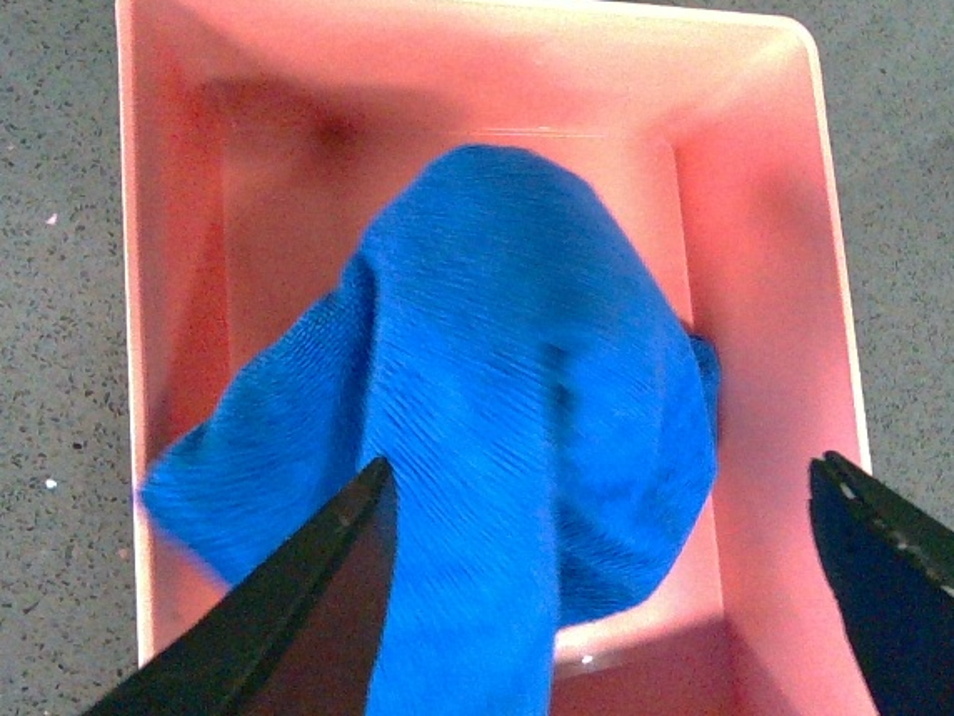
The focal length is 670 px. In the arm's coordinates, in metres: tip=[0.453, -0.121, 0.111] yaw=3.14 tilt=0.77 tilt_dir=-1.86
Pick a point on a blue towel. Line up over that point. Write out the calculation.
Blue towel: at (519, 399)
Going straight down, the gripper lands at: (474, 466)
Gap right in the image: about 0.012 m
Gap up in the image: about 0.019 m
Image right, in the arm's axes = (cos(yaw), sin(yaw)) = (cos(3.14), sin(3.14)) = (-1.000, 0.002)
Image up, in the arm's axes = (-sin(yaw), cos(yaw)) = (-0.002, -1.000)
Move = gap right * image right + gap up * image up = 0.012 * (-1.000, 0.002) + 0.019 * (-0.002, -1.000) = (-0.012, -0.019) m
New position = tip + move = (0.453, -0.121) + (-0.012, -0.019) = (0.441, -0.140) m
Length of the move = sqrt((-0.012)^2 + (-0.019)^2) = 0.022 m
Lined up to begin with (within 0.02 m)? 0.022 >= 0.02, so no
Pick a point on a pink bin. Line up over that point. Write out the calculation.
Pink bin: at (452, 50)
Going straight down, the gripper lands at: (474, 466)
Gap right in the image: about -0.006 m
Gap up in the image: about 0.154 m
Image right, in the arm's axes = (cos(yaw), sin(yaw)) = (cos(3.14), sin(3.14)) = (-1.000, 0.002)
Image up, in the arm's axes = (-sin(yaw), cos(yaw)) = (-0.002, -1.000)
Move = gap right * image right + gap up * image up = -0.006 * (-1.000, 0.002) + 0.154 * (-0.002, -1.000) = (0.006, -0.154) m
New position = tip + move = (0.453, -0.121) + (0.006, -0.154) = (0.459, -0.275) m
Length of the move = sqrt(0.006^2 + (-0.154)^2) = 0.154 m
Lined up to begin with (within 0.02 m)? 0.154 >= 0.02, so no
